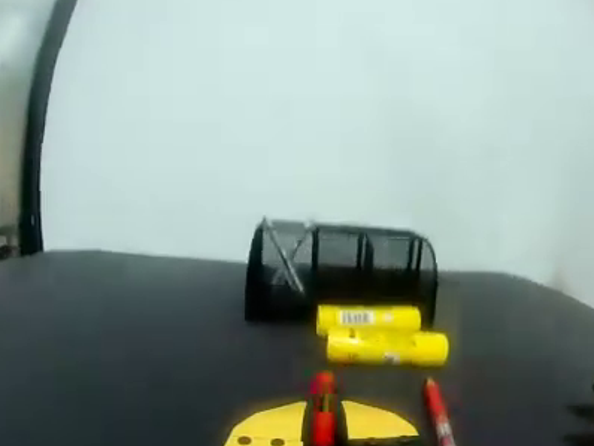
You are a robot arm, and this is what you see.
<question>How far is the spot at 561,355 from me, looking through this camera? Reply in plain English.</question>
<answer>The distance between the lens and the spot at 561,355 is 9.4 in.</answer>
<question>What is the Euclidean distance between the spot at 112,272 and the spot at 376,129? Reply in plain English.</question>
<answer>The Euclidean distance from the spot at 112,272 to the spot at 376,129 measures 22.5 in.</answer>
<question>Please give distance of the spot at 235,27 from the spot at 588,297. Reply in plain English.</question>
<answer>The real-world distance between the spot at 235,27 and the spot at 588,297 is approximately 47.2 in.</answer>
